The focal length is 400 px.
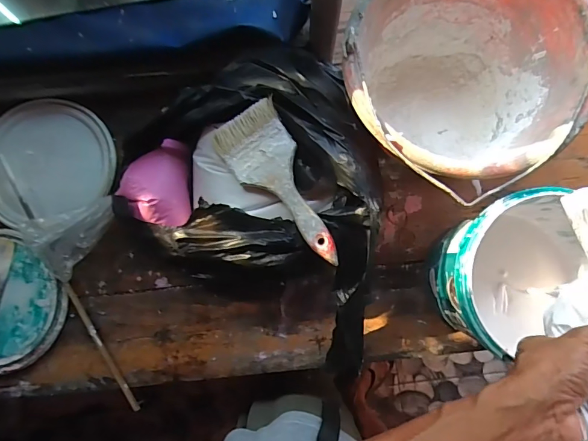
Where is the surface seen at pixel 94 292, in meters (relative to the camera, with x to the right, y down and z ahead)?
(-0.263, 0.095, 0.532)

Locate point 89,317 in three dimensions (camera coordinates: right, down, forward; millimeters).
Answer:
(-264, 125, 520)

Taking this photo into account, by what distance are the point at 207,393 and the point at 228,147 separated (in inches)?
37.55

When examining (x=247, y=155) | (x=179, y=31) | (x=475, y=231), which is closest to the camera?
(x=475, y=231)

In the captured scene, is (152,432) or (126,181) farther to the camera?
(152,432)

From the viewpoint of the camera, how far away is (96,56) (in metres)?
0.511

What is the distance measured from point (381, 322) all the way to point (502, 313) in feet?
0.455

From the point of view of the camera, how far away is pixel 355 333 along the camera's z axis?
0.478 m

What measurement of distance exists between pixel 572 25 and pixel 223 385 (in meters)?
1.129

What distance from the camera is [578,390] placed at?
0.255 metres

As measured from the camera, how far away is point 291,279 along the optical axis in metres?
0.524

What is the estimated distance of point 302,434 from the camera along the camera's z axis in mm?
452

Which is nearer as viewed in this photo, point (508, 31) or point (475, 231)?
point (475, 231)

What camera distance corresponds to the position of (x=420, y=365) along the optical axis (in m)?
1.224

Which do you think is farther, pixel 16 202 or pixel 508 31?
pixel 16 202

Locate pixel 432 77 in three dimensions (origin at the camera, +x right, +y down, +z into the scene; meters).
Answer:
(0.190, -0.197, 0.555)

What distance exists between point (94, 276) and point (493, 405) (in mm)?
477

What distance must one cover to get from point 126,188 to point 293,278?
0.231m

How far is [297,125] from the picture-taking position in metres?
0.433

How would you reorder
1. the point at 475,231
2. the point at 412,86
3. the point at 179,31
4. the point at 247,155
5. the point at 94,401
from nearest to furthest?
the point at 475,231
the point at 247,155
the point at 179,31
the point at 412,86
the point at 94,401

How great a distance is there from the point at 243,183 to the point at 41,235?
0.227 m

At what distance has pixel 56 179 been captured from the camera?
0.543 m

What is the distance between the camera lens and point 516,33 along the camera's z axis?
462 millimetres
